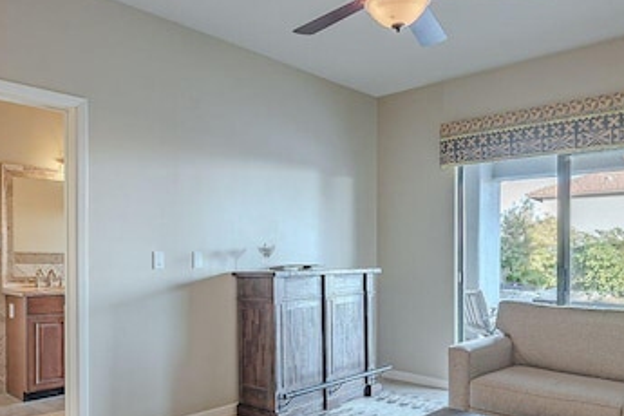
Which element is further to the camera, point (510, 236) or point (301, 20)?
point (510, 236)

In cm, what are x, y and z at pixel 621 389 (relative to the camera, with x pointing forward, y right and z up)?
(271, 168, -99)

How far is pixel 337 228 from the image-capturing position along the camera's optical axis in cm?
511

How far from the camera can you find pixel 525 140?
4.41 m

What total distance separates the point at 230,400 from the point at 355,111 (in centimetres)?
304

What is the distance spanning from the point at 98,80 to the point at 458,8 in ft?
7.73

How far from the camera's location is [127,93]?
3602mm

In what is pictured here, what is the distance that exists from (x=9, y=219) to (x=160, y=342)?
7.38ft

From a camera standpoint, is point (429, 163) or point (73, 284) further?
point (429, 163)

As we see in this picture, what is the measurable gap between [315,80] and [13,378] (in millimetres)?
3813

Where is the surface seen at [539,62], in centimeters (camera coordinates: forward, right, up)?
(444, 190, 119)

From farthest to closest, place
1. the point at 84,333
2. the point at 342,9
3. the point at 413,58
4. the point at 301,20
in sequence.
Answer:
the point at 413,58, the point at 301,20, the point at 84,333, the point at 342,9

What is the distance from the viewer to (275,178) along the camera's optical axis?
454 cm

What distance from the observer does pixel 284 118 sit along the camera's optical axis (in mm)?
4657

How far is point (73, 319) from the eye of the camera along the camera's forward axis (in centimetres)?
322

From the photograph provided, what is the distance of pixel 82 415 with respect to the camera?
10.3ft

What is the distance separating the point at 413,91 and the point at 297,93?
1.26 m

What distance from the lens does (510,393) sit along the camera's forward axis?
113 inches

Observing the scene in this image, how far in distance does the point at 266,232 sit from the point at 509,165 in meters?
2.26

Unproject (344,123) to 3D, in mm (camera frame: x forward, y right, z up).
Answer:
(5244, 327, 803)

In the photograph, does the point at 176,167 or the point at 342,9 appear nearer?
the point at 342,9

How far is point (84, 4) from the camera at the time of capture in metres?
3.44

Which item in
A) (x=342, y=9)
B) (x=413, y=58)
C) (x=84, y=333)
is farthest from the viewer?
(x=413, y=58)
